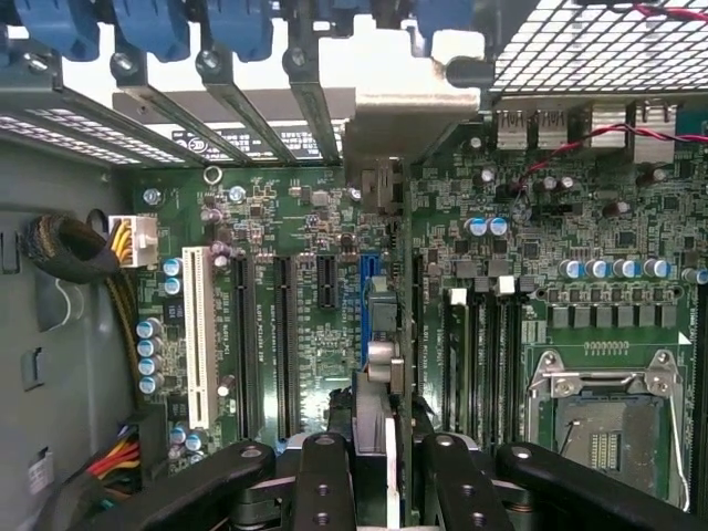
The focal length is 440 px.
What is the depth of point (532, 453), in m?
0.099
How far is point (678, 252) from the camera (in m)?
0.208
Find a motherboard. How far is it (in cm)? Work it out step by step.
Location: (551, 290)
Endpoints: (140, 304), (697, 325)
Size in pixels = sqrt((697 - 140)**2 + (325 - 304)**2) = 557 px
Physical size ~ 27.3 cm
Distance from the camera = focal length * physical size / size in pixels = 440 * 27.3 / 557 = 21.6 cm
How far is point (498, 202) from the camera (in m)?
0.208
